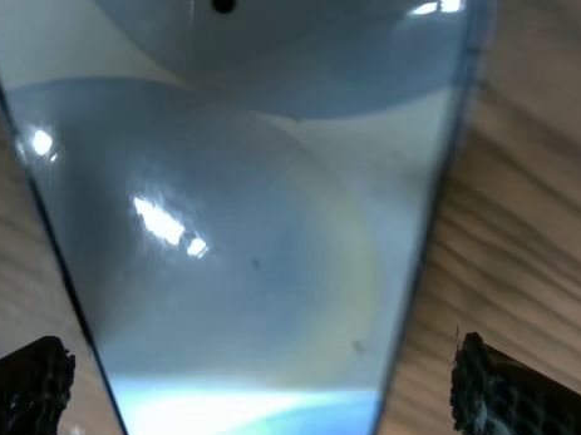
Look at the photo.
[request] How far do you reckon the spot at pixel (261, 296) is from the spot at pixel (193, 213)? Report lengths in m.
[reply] My estimate is 0.027m.
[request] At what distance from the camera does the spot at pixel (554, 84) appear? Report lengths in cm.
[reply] Somewhere near 7.8cm.
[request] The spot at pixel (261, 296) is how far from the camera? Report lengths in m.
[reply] Roughly 0.097m.
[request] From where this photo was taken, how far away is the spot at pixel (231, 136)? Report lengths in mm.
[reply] 77mm from the camera.
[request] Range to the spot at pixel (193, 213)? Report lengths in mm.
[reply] 85mm.
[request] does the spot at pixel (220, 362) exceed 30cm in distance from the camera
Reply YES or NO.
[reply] NO
